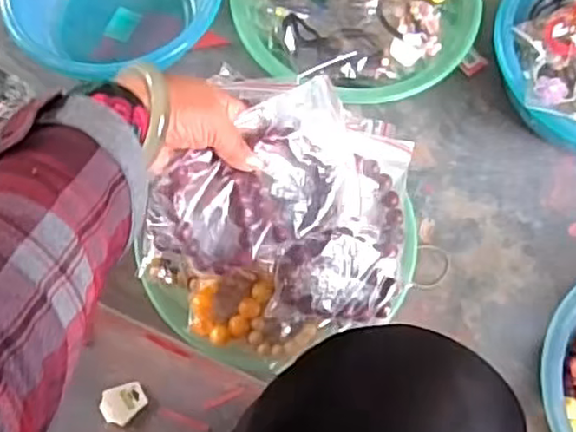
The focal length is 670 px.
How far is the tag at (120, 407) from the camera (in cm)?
77.9
